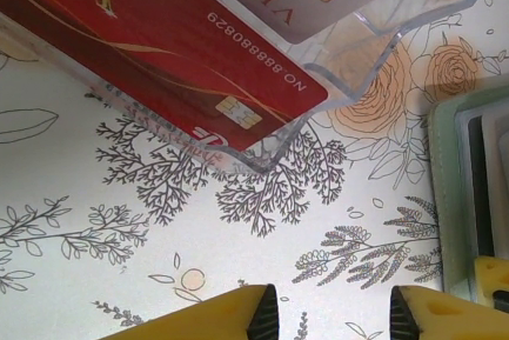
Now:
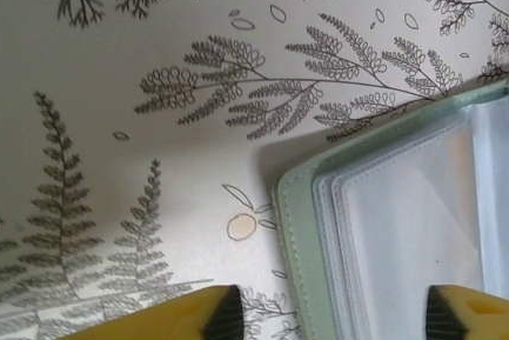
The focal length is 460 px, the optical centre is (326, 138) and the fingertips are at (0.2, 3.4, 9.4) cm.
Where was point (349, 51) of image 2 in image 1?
[427, 217]
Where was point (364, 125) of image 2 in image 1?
[442, 265]
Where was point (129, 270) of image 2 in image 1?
out of view
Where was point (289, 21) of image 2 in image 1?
[385, 206]
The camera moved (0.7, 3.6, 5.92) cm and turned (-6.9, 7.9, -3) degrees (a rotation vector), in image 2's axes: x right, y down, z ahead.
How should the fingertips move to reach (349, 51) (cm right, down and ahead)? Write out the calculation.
Match in image 1: (427, 217)
Lens distortion: small
With the camera's turn undone = (427, 217) rotated by (6.9, -7.9, 3) degrees = (358, 163)
Shift in y = 163 - 51 = 112 px
Pixels from centre = 163 - 138 = 25 px
Depth = (focal length * move down - pixels from centre * move ahead) / shift = (460 * 3.6 - 25 * 5.92) / 112 = (1656 - 148) / 112 = 1508 / 112 = 13.5 cm
Right of the camera = (x - centre x) * depth / focal length = (349 - 326) * 13.5 / 460 = 0.7 cm
Down from the camera = (y - centre y) * depth / focal length = (51 - 138) * 13.5 / 460 = -2.6 cm
From the fingertips = (right, down, depth) - fingertips = (0.7, -2.6, 13.5) - (0.2, 3.4, 9.4) = (0.5, -6.0, 4.1) cm
Between the fingers? no
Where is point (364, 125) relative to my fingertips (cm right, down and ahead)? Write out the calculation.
Match in image 1: (442, 265)
Lens distortion: small
With the camera's turn undone = (442, 265) rotated by (6.9, -7.9, 3) degrees = (369, 209)
Shift in y = 209 - 125 = 84 px
Pixels from centre = 209 - 138 = 71 px
Depth = (focal length * move down - pixels from centre * move ahead) / shift = (460 * 3.6 - 71 * 5.92) / 84 = (1656 - 420.32) / 84 = 1235.68 / 84 = 14.7 cm
Right of the camera = (x - centre x) * depth / focal length = (364 - 326) * 14.7 / 460 = 1.2 cm
Down from the camera = (y - centre y) * depth / focal length = (125 - 138) * 14.7 / 460 = -0.4 cm
From the fingertips = (right, down, depth) - fingertips = (1.2, -0.4, 14.7) - (0.2, 3.4, 9.4) = (1.0, -3.8, 5.3) cm
Between the fingers? no
